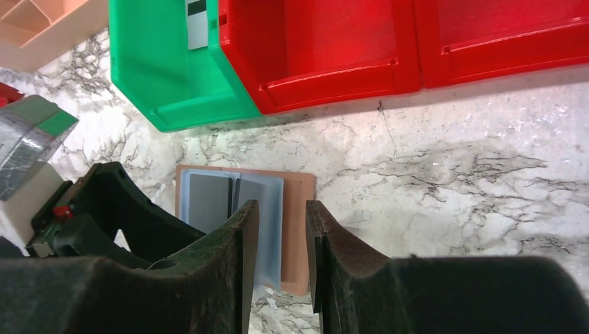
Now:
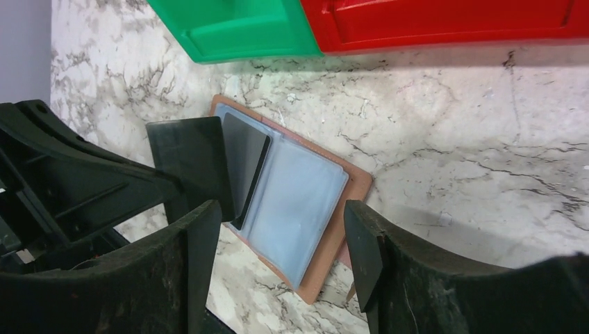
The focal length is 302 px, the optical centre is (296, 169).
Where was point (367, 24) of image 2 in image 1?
[289, 95]
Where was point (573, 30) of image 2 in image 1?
[399, 90]
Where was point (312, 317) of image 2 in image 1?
[288, 320]
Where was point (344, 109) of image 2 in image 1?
[285, 151]
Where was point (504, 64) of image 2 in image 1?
[378, 109]
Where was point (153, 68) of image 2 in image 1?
[115, 141]
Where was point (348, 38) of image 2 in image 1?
[278, 104]
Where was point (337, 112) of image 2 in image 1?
[280, 154]
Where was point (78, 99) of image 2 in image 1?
hidden
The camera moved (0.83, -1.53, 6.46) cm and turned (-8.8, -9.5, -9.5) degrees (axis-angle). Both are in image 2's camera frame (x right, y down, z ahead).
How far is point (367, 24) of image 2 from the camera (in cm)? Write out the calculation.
Match in image 1: (289, 95)
Lens distortion: small
Corrected for the turn = (289, 95) rotated by (8.8, 9.5, 9.5) degrees = (357, 46)
Parallax in y = 46 - 24 = 22 px
Pixels from centre = 46 - 169 = -123 px
Depth = (focal length · move down - pixels from centre · move ahead) / parallax = (302 · (-1.53) - (-123) · 6.46) / 22 = (-462.06 - (-794.58)) / 22 = 332.52 / 22 = 15.1 cm
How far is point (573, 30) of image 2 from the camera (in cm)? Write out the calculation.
Match in image 1: (399, 90)
Lens distortion: small
Corrected for the turn = (399, 90) rotated by (8.8, 9.5, 9.5) degrees = (484, 55)
Parallax in x = 484 - 573 = -89 px
Pixels from centre = 484 - 296 = 188 px
Depth = (focal length · move right - pixels from centre · move ahead) / parallax = (302 · 0.83 - 188 · 6.46) / (-89) = (250.66 - 1214.48) / (-89) = -963.82 / (-89) = 10.8 cm
